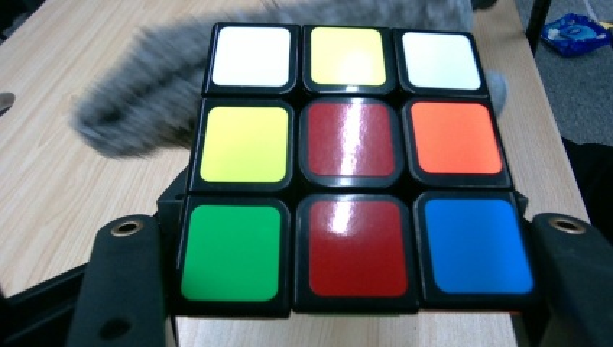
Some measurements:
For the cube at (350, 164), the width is 2.4 cm.
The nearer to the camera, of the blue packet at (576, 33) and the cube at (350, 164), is the cube.
